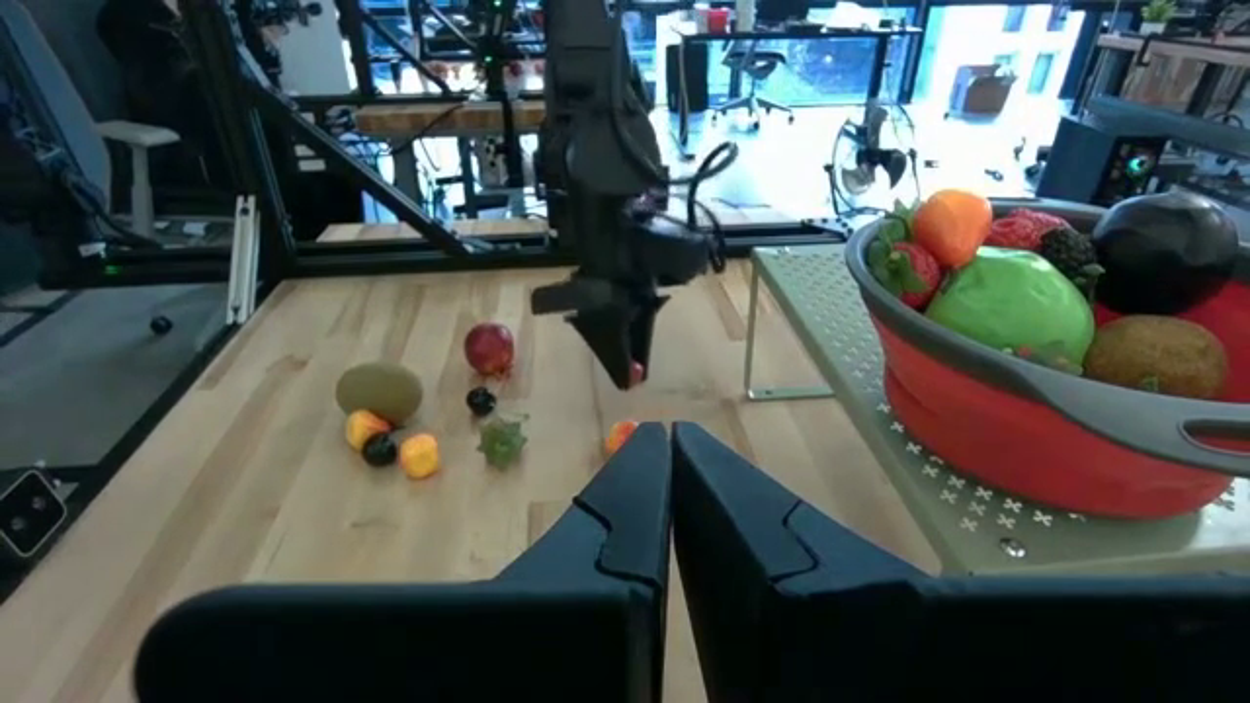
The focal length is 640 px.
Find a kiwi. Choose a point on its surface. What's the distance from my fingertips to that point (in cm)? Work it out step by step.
Where the fingertips would meet: at (685, 459), depth ~ 10.9 cm
Kiwi: at (379, 387), depth ~ 51.1 cm
Ahead = object depth - fingertip depth = 51.1 - 10.9 = 40.2 cm
Right of the fingertips ~ -20.7 cm
Down from the fingertips ~ 1.1 cm
Distance = sqrt(ahead**2 + right**2 + down**2) = sqrt(40.2**2 + (-20.7)**2 + 1.1**2) = 45.2 cm
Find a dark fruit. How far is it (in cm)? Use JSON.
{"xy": [379, 452], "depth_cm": 47.8}
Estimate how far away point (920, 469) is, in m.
0.28
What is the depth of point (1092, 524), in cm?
25.1
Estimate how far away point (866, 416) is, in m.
0.32
